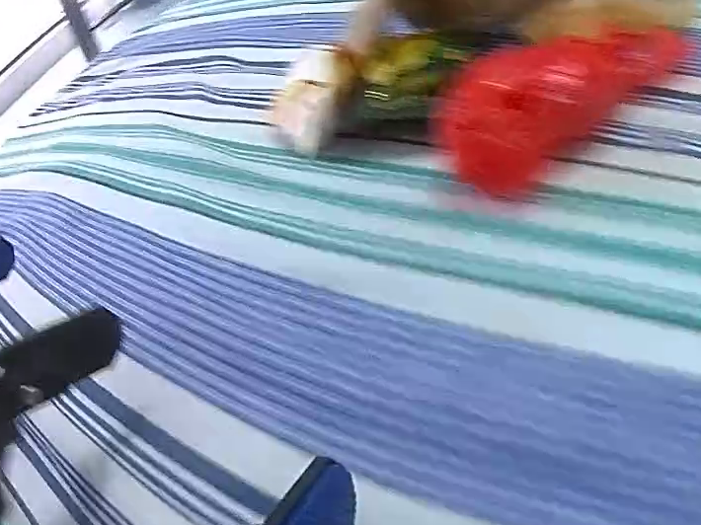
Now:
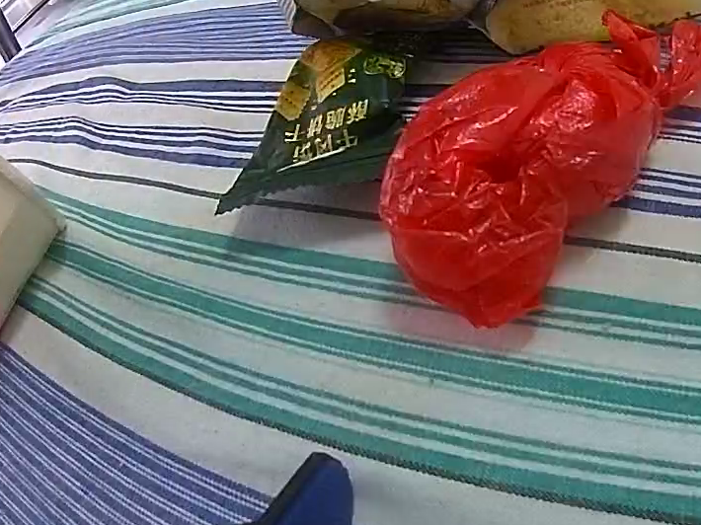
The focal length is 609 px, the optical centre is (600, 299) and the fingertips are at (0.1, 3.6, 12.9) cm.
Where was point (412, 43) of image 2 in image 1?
[472, 40]
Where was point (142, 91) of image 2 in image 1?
[254, 66]
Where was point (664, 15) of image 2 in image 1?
[644, 26]
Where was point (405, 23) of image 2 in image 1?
[463, 25]
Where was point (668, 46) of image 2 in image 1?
[642, 44]
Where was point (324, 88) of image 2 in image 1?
[405, 65]
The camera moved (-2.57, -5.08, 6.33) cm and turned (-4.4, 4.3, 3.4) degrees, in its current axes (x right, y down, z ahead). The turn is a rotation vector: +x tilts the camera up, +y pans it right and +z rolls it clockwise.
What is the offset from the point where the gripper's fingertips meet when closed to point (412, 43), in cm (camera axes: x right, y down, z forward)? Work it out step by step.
In image 1: (472, 40)
Lens distortion: too large to triangulate
Depth ≈ 17.6 cm
Right of the camera ≈ -6.0 cm
Down from the camera ≈ -8.2 cm
Offset = (right, down, depth) - fingertips = (-6.0, -8.2, 17.6) - (0.1, 3.6, 12.9) = (-6.1, -11.8, 4.7) cm
If I closed now, would that point be between the fingertips? no
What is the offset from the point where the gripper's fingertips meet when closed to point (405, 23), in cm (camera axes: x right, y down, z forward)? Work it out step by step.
In image 1: (463, 25)
Lens distortion: too large to triangulate
Depth ≈ 17.1 cm
Right of the camera ≈ -6.2 cm
Down from the camera ≈ -8.7 cm
Offset = (right, down, depth) - fingertips = (-6.2, -8.7, 17.1) - (0.1, 3.6, 12.9) = (-6.3, -12.3, 4.2) cm
If I closed now, would that point be between the fingertips? no
